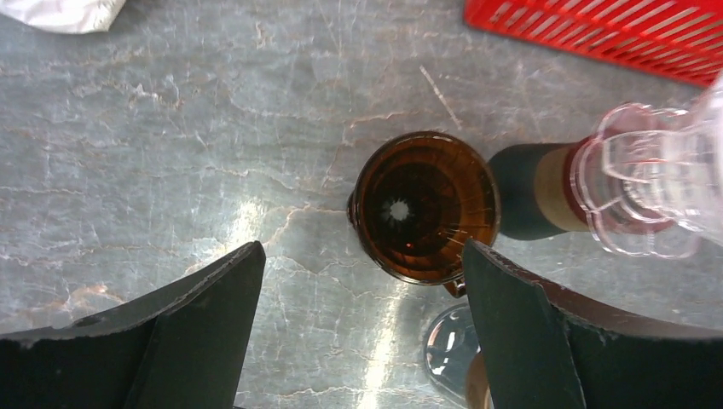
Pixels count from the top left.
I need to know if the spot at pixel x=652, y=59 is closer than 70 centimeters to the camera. Yes.
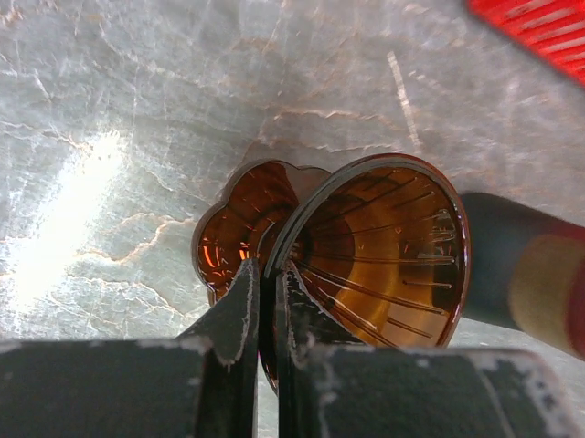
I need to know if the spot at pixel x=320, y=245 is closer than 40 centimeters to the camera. Yes.
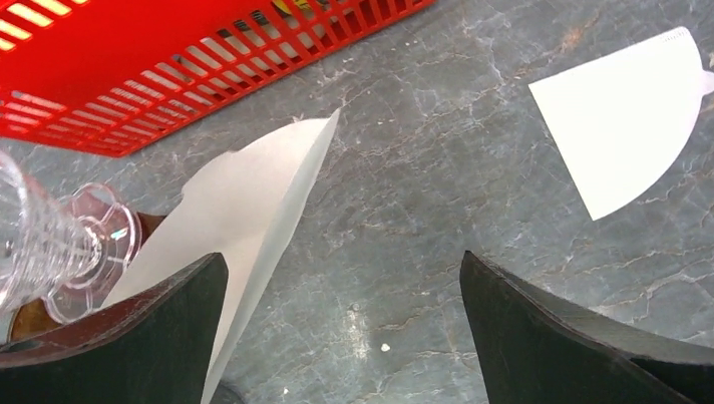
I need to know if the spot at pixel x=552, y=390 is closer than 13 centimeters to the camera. Yes.
